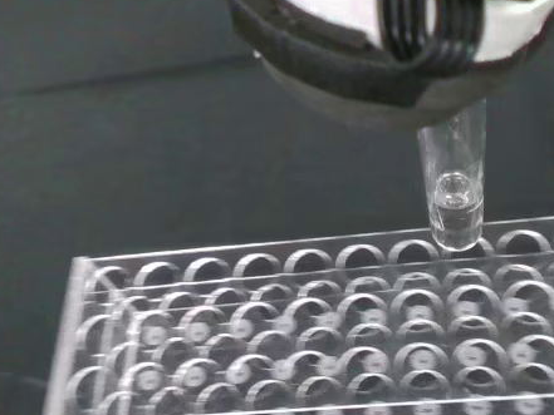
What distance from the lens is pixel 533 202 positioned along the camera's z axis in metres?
0.425

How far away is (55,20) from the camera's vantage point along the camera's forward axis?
23.16 inches

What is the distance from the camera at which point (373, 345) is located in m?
0.401

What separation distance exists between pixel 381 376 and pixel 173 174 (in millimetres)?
187

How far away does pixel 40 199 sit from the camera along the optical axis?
502 mm

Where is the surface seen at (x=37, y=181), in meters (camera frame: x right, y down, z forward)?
(-0.156, -0.017, 0.511)

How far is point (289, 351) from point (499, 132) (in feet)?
0.594

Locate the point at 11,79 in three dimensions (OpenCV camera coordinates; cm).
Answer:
(-19.1, -9.3, 56.4)

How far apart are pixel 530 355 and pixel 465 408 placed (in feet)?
0.139

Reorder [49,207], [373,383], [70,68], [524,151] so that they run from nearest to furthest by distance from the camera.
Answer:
[373,383]
[524,151]
[49,207]
[70,68]

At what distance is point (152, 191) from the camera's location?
486mm

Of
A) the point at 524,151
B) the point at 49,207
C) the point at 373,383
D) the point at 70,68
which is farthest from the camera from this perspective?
the point at 70,68

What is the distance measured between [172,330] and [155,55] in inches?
8.46

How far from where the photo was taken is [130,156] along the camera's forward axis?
504 millimetres

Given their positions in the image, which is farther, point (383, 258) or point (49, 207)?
point (49, 207)

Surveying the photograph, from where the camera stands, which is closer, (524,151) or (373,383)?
(373,383)

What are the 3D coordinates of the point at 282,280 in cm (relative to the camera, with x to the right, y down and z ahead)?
(0.3, 4.1, 42.9)

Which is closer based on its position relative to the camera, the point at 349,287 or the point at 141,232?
the point at 349,287

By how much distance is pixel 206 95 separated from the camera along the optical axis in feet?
1.698

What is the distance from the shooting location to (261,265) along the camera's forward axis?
43.6cm

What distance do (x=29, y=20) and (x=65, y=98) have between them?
9.2cm

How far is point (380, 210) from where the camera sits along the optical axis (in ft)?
1.457

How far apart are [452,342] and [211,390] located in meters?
0.128
